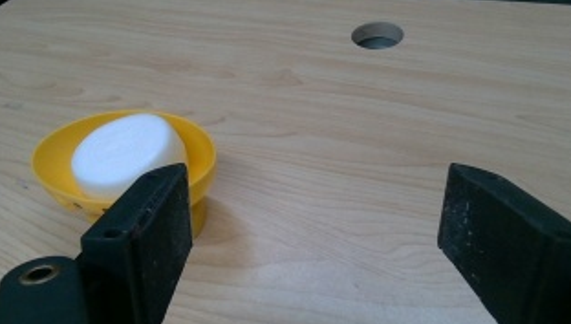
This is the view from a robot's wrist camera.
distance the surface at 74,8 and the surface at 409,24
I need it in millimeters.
Roughly 432 millimeters in a straight line.
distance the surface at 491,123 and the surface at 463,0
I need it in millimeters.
Roughly 187 millimeters in a straight line.
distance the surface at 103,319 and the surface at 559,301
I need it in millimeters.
Roughly 80 millimeters in a straight line.
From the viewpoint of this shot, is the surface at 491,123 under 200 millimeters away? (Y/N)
N
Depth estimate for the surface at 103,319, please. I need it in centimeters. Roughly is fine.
The surface at 103,319 sits about 7 centimeters away.
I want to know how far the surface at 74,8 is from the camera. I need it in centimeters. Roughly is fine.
Close to 53 centimeters.
